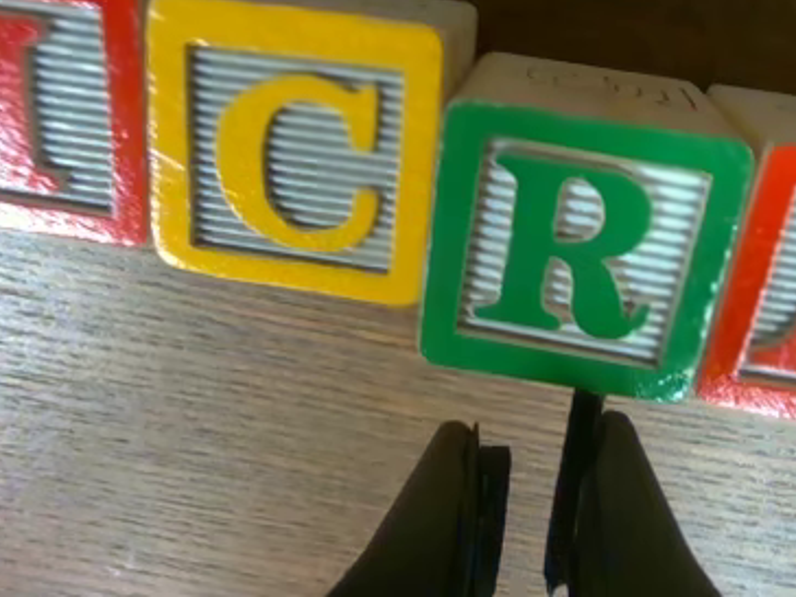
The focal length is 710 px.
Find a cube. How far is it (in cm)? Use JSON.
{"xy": [595, 162], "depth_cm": 6.8}
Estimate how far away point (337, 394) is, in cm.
11.8
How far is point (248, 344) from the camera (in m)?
0.116
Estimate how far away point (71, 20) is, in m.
0.069
